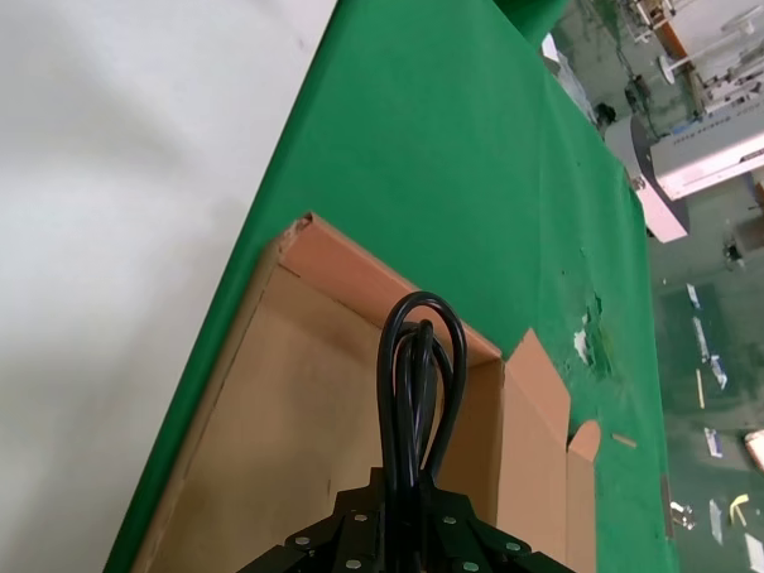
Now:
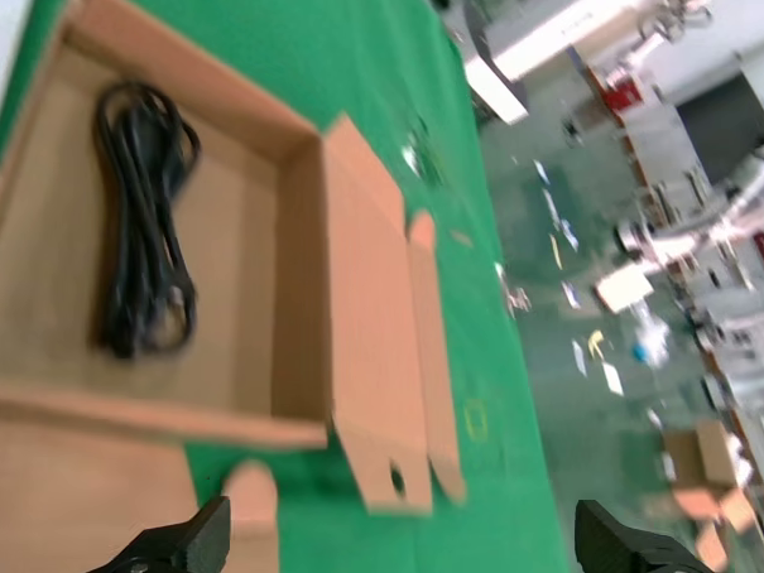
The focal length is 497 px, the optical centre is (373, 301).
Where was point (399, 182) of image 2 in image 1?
[567, 378]
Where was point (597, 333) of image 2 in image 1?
[743, 496]
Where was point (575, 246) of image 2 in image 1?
[722, 383]
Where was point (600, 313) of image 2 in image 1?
[746, 467]
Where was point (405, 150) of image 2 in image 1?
[577, 337]
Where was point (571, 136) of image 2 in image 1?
[732, 259]
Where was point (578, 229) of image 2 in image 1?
[729, 363]
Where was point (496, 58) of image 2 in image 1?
[661, 178]
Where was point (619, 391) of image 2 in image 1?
[763, 572]
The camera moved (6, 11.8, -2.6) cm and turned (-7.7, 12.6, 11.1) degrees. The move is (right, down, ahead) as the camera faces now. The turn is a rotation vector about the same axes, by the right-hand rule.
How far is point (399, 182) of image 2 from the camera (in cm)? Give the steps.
Same point in image 1: (567, 378)
Lens distortion: small
With the camera's turn undone = (567, 378) rotated by (7.7, -12.6, -11.1) degrees = (453, 282)
Parallax in y = 282 − 182 = 100 px
Pixels from centre = 282 − 301 = -19 px
Depth = (focal length × move down − pixels from centre × move ahead) ÷ parallax = (497 × 11.8 − (-19) × (-2.6)) ÷ 100 = (5864.6 − 49.4) ÷ 100 = 5815.2 ÷ 100 = 58.2 cm
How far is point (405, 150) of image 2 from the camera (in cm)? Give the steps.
Same point in image 1: (577, 337)
Lens distortion: small
With the camera's turn undone = (577, 337) rotated by (7.7, -12.6, -11.1) degrees = (456, 243)
Parallax in y = 243 − 150 = 93 px
Pixels from centre = 243 − 301 = -58 px
Depth = (focal length × move down − pixels from centre × move ahead) ÷ parallax = (497 × 11.8 − (-58) × (-2.6)) ÷ 93 = (5864.6 − 150.8) ÷ 93 = 5713.8 ÷ 93 = 61.4 cm
